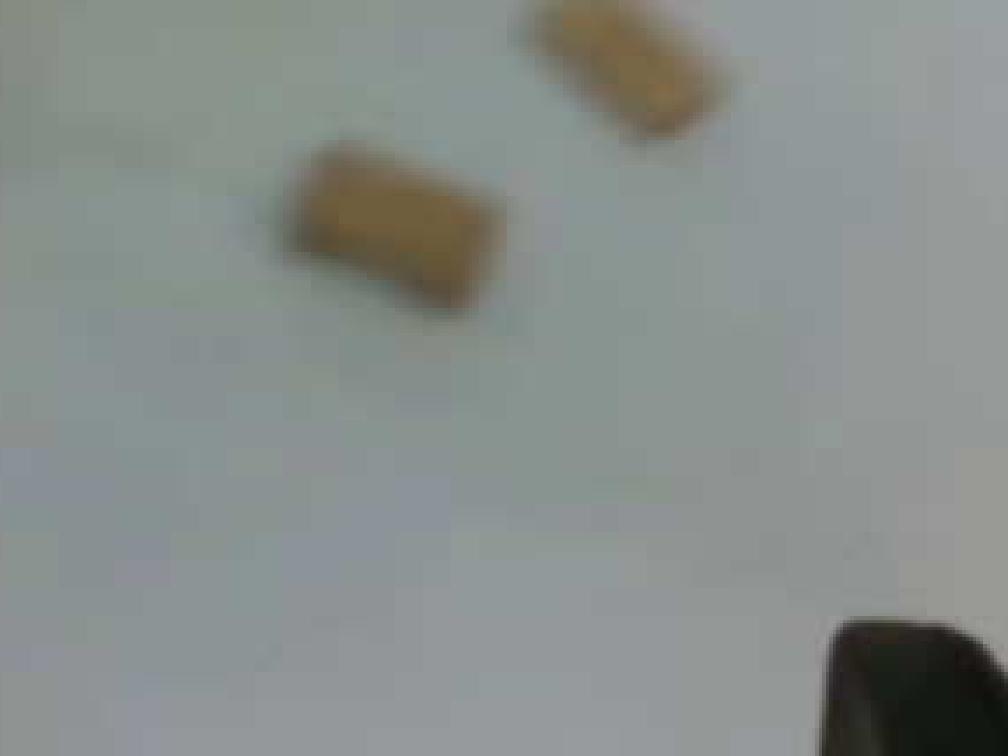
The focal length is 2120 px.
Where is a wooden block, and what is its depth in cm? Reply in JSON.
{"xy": [411, 229], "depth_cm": 64.5}
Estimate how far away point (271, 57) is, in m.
0.710
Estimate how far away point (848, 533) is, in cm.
62.8
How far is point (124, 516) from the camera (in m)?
0.624
